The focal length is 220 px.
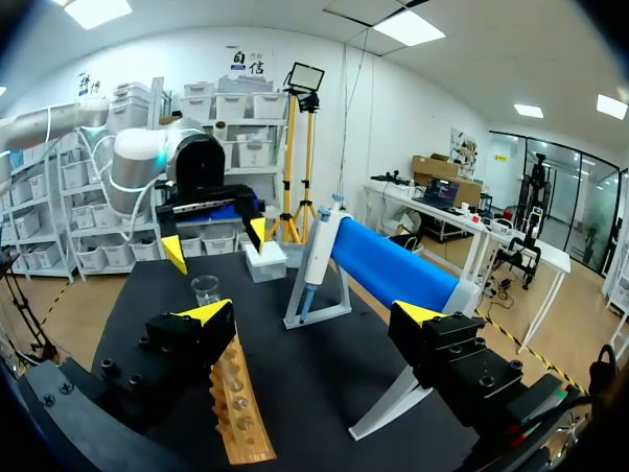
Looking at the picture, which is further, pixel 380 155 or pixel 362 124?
pixel 380 155

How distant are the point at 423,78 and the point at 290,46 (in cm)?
223.5

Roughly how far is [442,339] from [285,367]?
376 mm

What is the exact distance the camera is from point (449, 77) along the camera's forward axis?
227.0cm

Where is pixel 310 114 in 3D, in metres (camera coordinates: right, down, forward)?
(-0.034, -1.133, 1.836)

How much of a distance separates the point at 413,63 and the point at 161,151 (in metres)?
3.425

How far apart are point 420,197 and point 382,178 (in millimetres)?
534

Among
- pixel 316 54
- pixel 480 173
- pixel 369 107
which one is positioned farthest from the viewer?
pixel 480 173

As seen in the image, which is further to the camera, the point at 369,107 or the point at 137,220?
the point at 369,107

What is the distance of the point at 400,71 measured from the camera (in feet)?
7.890

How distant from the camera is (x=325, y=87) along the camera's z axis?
2.163 metres

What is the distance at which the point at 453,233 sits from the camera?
2918 millimetres

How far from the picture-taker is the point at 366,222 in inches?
117.71

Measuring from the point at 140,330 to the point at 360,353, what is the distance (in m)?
0.501

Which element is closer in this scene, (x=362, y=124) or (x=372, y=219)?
(x=362, y=124)

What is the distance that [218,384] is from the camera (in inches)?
11.21

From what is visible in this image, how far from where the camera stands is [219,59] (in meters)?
1.594

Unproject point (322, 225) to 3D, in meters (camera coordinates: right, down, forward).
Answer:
(0.011, -0.016, 0.322)

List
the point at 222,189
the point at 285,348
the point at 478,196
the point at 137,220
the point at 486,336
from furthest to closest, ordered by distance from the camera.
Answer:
the point at 478,196 → the point at 137,220 → the point at 486,336 → the point at 285,348 → the point at 222,189

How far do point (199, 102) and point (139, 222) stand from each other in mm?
1158

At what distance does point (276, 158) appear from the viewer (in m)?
2.161

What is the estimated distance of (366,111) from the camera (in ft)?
8.111

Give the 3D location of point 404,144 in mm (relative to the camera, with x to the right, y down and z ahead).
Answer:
(1350, -1348, 2884)
